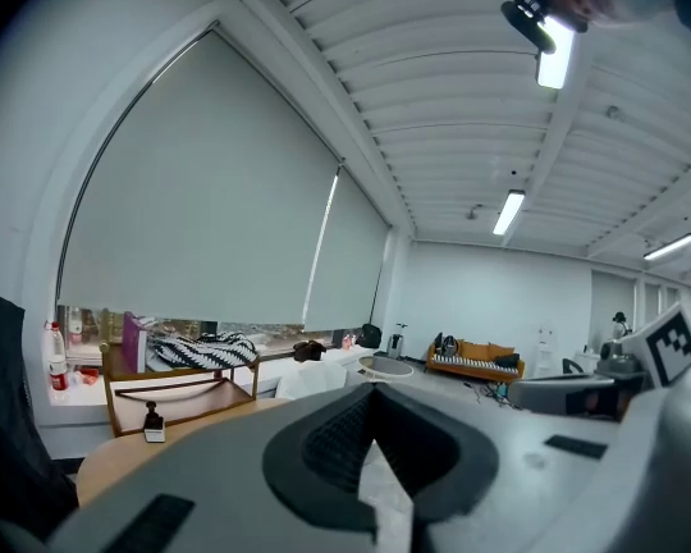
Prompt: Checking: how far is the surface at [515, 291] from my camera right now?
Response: About 2.876 metres from the camera.

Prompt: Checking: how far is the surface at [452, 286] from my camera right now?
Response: About 3.518 metres from the camera.

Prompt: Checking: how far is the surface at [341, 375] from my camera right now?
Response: About 1.563 metres from the camera.

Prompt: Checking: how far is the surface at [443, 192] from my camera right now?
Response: About 2.563 metres from the camera.

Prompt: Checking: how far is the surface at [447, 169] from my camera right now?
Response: About 2.086 metres from the camera.

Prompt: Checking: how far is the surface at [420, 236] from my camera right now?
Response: About 4.033 metres from the camera.

